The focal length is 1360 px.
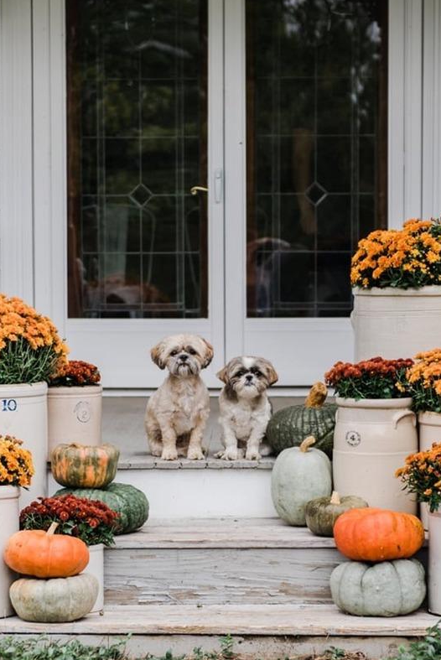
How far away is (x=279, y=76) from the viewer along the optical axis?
7.32m

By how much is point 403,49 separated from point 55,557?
4.00 meters

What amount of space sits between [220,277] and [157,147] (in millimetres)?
777

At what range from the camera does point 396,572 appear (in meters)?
4.44

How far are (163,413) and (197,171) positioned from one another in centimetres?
237

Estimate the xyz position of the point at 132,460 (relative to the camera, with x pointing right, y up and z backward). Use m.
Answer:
(-0.34, -0.51, -5.30)

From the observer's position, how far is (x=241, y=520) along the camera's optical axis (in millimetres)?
5196

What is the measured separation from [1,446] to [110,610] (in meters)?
0.68

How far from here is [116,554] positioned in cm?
480

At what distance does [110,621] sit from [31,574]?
304 mm

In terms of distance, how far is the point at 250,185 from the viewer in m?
7.35

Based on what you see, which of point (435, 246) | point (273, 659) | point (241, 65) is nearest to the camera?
point (273, 659)

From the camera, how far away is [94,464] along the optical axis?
4887 mm

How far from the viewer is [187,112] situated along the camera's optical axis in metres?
7.36

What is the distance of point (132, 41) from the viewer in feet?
24.1

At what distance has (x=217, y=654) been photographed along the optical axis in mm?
4368

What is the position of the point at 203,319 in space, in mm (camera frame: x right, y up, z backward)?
(-93, 59, -7355)

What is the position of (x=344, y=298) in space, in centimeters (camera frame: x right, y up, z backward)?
(67, 17, -734)

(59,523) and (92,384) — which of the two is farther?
(92,384)

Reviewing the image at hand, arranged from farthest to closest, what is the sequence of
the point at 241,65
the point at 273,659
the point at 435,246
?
the point at 241,65, the point at 435,246, the point at 273,659

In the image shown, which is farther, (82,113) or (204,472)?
(82,113)

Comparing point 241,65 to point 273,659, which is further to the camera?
point 241,65

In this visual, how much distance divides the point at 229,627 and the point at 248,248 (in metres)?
3.28
